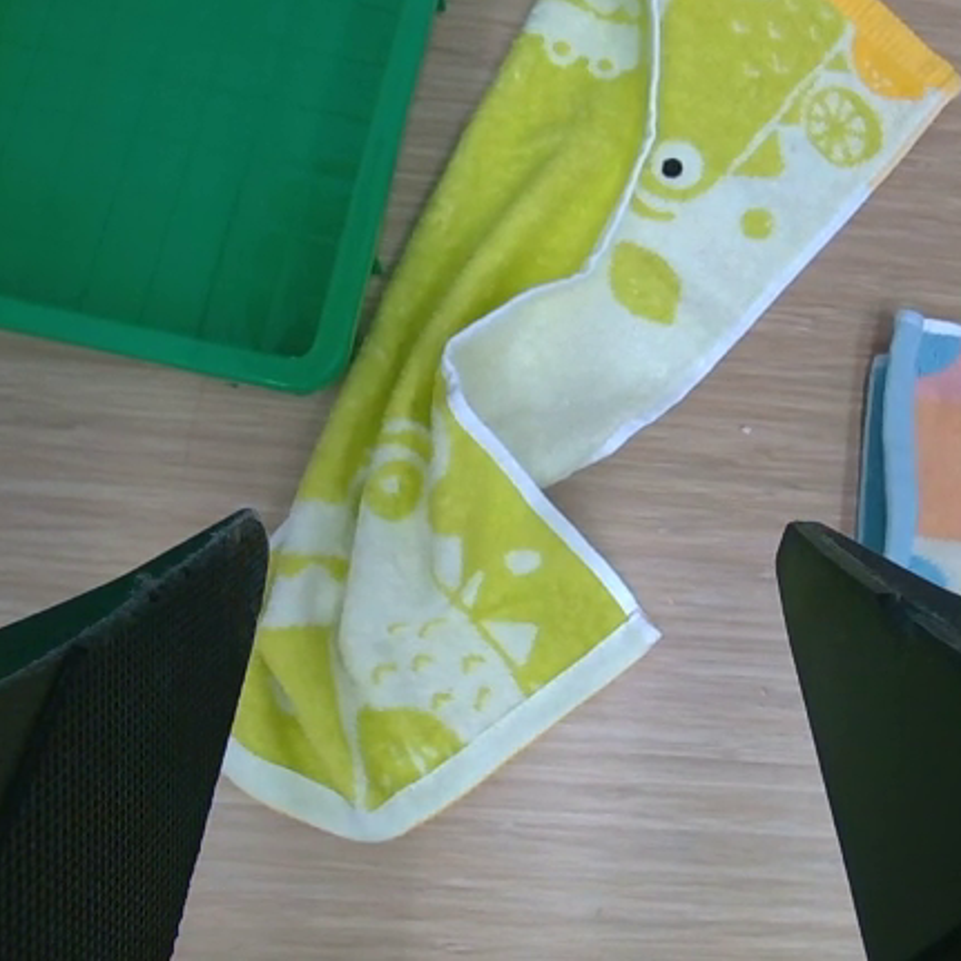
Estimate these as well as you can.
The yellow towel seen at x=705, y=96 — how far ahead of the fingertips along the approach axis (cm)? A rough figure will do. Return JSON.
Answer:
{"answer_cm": 29}
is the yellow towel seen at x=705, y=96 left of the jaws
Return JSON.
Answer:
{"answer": false}
